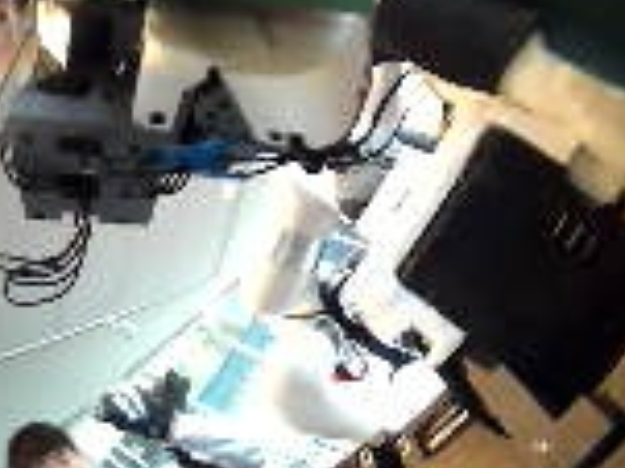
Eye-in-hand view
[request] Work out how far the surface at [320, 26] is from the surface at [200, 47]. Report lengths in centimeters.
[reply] about 4.0cm
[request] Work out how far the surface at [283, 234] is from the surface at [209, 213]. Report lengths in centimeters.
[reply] about 310.0cm
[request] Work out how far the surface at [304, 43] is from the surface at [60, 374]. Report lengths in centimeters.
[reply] about 307.3cm
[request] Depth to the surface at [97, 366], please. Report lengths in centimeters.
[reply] about 246.1cm
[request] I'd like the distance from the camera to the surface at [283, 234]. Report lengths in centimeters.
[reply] about 36.3cm
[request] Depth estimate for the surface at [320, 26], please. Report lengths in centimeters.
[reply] about 8.9cm
